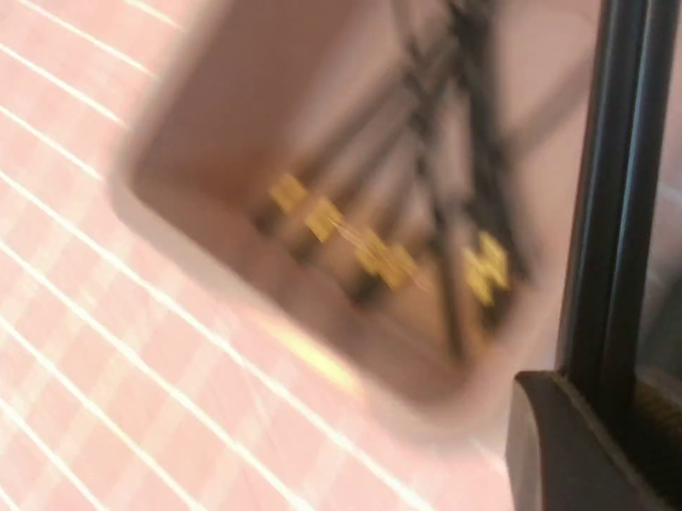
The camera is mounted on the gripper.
- Determine whether the blurred box @ (208, 134) or the chopsticks @ (612, 213) is closer to the camera.
= chopsticks
- Tell me how far it is between the chopsticks @ (612, 213) and the point at (631, 24). (Unit: millimeters)
= 27
- Tell me how far into the scene the point at (195, 128) sits, measured from the camera. (Unit: millimeters)
= 380
- The point at (136, 408) vs the point at (668, 304): how much deeper into the scene is the first? (Unit: millimeters)
= 73
- What's the as-the-crow-flies distance from the point at (117, 457) to the point at (195, 128)? (Unit: millimeters)
= 200
- depth from camera for the point at (530, 112)
(Unit: millimeters)
= 352
- How far from the point at (668, 304) is the blurred box @ (208, 134)? (Unit: millimeters)
= 262
- How far away does the point at (631, 24) sit from the point where this was shot? (Unit: millimeters)
= 92
